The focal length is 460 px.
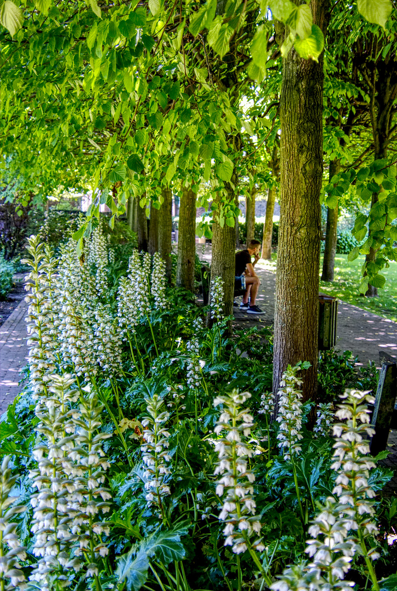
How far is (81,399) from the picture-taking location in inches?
73.2

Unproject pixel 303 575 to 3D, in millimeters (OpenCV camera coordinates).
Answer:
(335, 892, 1464)

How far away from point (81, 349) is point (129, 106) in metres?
1.85

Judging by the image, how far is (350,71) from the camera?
10.2 metres

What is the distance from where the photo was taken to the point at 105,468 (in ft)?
6.05

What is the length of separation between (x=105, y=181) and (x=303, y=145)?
1.67 metres

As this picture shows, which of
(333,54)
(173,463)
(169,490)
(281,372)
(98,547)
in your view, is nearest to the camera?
(98,547)

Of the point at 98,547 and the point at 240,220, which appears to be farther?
the point at 240,220

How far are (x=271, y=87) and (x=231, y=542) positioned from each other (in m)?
6.43

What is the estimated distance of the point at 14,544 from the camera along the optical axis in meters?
1.56

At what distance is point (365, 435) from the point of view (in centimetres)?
470

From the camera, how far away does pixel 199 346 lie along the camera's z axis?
457 cm

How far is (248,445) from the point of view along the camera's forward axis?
6.97 ft

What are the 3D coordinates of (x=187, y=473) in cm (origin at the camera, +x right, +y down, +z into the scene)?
(-6, 106, 275)

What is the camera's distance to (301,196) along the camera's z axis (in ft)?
12.6

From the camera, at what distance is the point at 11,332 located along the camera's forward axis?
9.81 metres

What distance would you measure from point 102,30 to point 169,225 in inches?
341

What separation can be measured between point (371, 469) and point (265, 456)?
2.86 feet

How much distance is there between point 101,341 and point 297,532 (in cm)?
220

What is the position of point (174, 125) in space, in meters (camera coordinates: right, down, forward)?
(-0.23, -1.59, 4.28)

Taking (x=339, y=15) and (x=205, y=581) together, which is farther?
(x=339, y=15)

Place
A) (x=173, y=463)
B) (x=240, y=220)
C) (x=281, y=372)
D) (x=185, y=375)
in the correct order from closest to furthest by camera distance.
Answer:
(x=173, y=463) < (x=281, y=372) < (x=185, y=375) < (x=240, y=220)

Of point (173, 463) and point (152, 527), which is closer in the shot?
point (152, 527)
